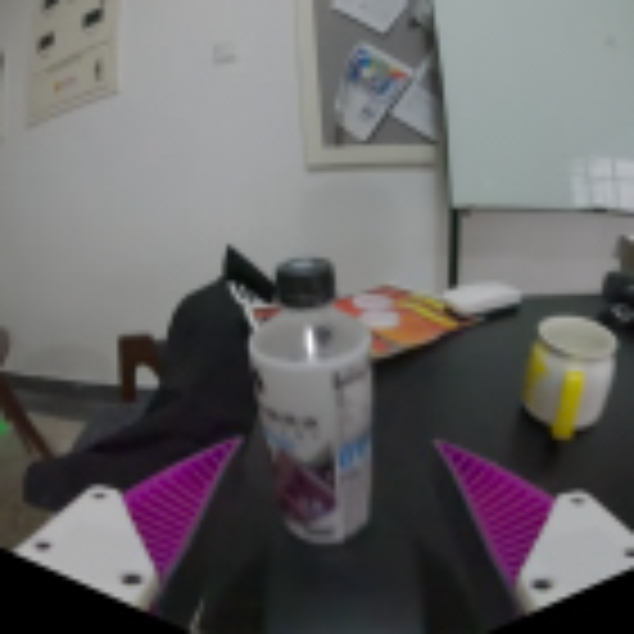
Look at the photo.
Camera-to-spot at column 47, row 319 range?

~63.7 inches

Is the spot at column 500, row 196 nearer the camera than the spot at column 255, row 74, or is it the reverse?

The spot at column 500, row 196

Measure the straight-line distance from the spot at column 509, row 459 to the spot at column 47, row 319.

~78.7 inches

